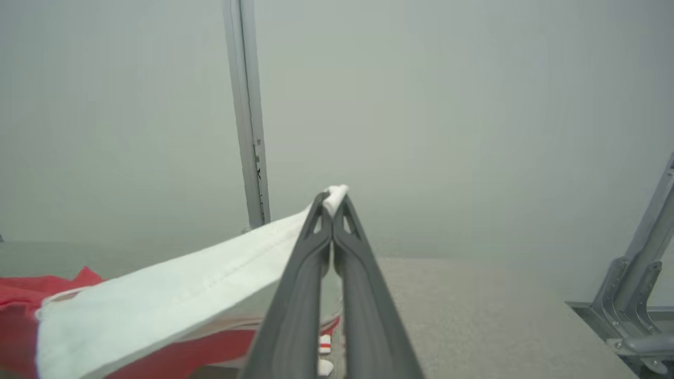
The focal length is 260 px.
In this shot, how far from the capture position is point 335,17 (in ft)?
1.79

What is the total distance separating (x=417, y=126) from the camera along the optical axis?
610mm

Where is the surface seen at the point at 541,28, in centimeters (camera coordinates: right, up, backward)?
(43.0, 32.7, -51.4)

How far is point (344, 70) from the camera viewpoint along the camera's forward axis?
582 mm

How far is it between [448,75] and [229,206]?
2.135 ft

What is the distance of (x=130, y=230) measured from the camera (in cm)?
78.9

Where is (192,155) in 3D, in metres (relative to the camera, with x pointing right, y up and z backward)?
(-0.383, 0.081, -0.685)

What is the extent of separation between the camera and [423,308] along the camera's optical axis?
334 millimetres

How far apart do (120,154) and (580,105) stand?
1164 mm

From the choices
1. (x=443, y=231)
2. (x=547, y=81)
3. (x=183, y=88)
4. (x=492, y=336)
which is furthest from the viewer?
(x=443, y=231)

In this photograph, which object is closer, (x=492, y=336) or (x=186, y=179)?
(x=492, y=336)

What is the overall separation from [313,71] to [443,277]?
0.50 meters

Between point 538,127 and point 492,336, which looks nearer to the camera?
point 492,336

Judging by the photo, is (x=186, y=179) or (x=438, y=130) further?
(x=186, y=179)

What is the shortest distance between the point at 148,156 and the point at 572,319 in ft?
3.10

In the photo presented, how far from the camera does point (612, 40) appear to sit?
0.51 m

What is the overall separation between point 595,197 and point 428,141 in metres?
0.46

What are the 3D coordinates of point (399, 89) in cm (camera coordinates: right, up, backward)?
(14.5, 22.0, -58.5)

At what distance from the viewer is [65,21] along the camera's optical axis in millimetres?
587

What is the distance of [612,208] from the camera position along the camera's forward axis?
2.083 feet

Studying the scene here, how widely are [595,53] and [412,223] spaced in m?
0.55

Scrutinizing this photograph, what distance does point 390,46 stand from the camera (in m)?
0.56

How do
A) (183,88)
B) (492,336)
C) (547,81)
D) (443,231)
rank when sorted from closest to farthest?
(492,336) → (547,81) → (183,88) → (443,231)
